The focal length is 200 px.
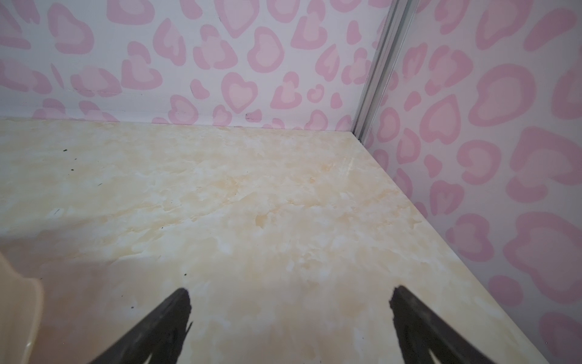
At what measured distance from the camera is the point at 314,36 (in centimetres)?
39.5

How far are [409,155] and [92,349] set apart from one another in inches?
19.05

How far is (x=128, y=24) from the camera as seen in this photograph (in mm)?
334

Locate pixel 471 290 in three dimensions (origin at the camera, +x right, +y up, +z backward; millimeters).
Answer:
(201, -112, -225)

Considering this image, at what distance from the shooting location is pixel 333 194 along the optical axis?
0.31 meters

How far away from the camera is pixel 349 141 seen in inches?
17.98

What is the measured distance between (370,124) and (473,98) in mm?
220

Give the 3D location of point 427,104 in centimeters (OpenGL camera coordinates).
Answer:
(24.6, 12.9, -36.4)

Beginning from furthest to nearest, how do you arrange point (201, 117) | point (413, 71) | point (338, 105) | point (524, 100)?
point (338, 105) > point (201, 117) > point (413, 71) > point (524, 100)

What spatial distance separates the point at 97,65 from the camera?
1.169 feet

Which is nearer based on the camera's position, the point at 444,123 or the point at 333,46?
the point at 444,123

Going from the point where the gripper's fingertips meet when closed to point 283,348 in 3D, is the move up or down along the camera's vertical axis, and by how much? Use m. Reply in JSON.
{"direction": "down", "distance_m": 0.074}

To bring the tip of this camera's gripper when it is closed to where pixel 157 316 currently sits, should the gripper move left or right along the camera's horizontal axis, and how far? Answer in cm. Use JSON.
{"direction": "left", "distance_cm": 4.8}

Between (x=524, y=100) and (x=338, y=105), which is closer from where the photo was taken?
(x=524, y=100)

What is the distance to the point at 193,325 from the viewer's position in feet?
0.54

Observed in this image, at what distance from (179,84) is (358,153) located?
0.38m

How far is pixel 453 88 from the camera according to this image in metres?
0.32

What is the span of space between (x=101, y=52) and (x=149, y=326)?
46.3cm

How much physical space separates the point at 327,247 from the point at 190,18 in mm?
407

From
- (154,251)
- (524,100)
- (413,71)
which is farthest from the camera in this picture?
(413,71)

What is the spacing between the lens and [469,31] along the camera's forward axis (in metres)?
0.30

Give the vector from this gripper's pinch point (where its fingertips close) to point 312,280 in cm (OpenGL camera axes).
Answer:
(2.5, -4.3, -11.4)

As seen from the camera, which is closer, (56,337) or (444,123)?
(56,337)

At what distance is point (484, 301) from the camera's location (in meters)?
0.22

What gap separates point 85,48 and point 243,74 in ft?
0.85

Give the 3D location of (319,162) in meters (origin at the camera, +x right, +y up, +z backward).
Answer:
(0.055, 0.034, -0.377)

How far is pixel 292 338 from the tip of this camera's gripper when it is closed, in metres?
0.10
